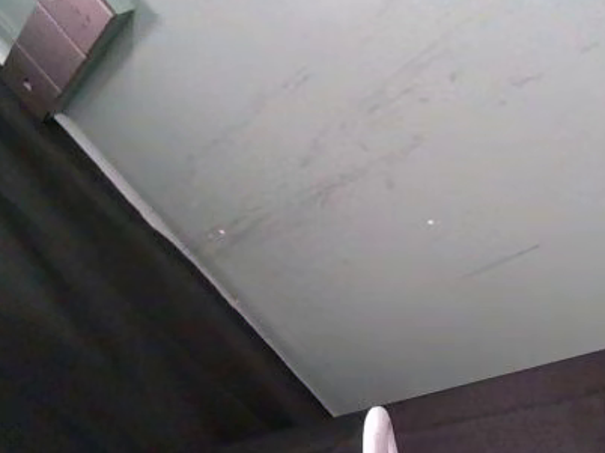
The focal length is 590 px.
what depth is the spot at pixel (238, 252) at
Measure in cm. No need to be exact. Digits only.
98
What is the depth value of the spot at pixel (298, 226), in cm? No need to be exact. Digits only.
89
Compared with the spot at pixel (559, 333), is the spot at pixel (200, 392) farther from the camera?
yep
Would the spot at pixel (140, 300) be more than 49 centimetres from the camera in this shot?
yep
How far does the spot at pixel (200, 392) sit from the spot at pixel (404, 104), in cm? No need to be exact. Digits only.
61
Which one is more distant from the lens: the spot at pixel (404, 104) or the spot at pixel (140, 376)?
spot at pixel (140, 376)
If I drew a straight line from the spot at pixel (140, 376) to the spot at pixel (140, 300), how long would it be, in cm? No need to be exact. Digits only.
13
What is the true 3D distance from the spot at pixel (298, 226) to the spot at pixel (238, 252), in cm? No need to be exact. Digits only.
14
